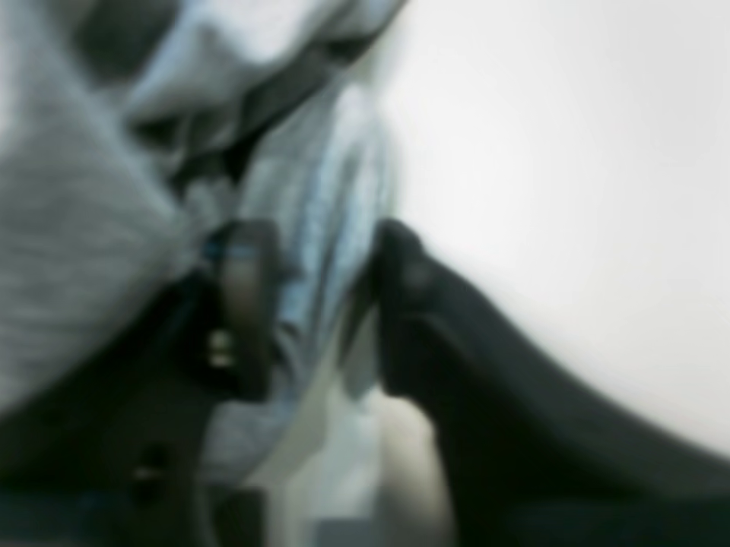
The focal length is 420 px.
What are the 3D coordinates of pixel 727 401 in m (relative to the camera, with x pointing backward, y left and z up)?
(-0.090, -0.072, -0.026)

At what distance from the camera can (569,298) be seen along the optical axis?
0.336 feet

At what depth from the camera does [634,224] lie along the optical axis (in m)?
0.103

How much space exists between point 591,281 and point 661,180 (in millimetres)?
29

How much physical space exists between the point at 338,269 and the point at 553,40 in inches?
3.48

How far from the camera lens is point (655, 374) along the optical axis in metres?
0.094

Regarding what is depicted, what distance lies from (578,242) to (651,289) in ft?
0.058

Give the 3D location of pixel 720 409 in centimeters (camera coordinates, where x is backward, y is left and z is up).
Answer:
(-9.0, -7.1, -2.7)

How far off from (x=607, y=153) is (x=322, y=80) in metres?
0.077

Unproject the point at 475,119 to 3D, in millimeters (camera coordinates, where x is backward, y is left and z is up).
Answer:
(-121, -31, 43)

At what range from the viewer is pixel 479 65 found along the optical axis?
125mm

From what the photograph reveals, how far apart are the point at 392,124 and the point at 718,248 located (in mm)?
82

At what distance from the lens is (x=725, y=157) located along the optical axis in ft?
0.335

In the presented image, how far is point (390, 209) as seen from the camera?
0.112m

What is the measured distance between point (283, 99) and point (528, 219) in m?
0.073

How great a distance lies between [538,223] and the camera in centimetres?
10.9

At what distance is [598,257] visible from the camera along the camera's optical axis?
10.3 cm

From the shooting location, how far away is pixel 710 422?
0.295ft
